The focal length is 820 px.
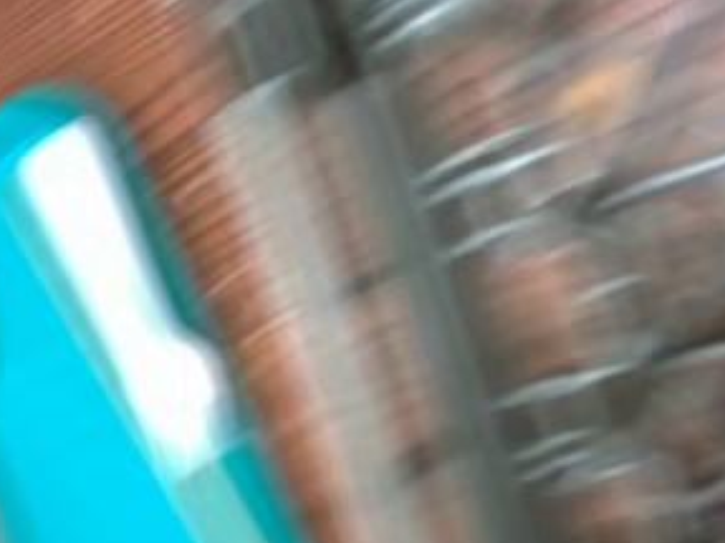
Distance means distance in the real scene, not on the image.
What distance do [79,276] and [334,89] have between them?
0.644 ft

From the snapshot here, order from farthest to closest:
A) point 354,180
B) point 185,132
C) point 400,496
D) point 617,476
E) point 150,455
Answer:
point 150,455 > point 185,132 > point 400,496 > point 617,476 > point 354,180

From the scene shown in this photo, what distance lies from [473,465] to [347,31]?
0.501ft

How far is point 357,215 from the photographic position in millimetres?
246

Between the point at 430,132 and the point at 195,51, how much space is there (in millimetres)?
109

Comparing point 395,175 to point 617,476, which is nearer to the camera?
point 395,175

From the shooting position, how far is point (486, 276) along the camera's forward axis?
0.281 meters

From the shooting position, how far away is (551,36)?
0.856 ft

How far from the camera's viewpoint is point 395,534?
1.058 ft

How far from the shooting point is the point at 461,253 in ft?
0.922

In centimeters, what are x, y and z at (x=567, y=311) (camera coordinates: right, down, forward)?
(6.7, 1.4, 27.2)

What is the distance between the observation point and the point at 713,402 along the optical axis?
252 millimetres

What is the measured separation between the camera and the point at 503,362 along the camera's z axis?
281 mm

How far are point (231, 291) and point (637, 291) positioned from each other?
0.162 metres

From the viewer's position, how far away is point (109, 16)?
34.5cm

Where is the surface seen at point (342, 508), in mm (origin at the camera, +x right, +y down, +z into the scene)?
(-8, 98, 333)

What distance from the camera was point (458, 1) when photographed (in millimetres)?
270

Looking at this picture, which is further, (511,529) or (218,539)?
(218,539)

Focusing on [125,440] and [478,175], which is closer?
[478,175]

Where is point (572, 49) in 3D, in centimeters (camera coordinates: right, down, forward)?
(6.4, -6.8, 25.9)

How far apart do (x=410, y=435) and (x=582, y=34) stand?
14.1 cm

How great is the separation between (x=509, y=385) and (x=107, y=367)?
194 millimetres

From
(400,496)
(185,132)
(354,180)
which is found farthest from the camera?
(185,132)
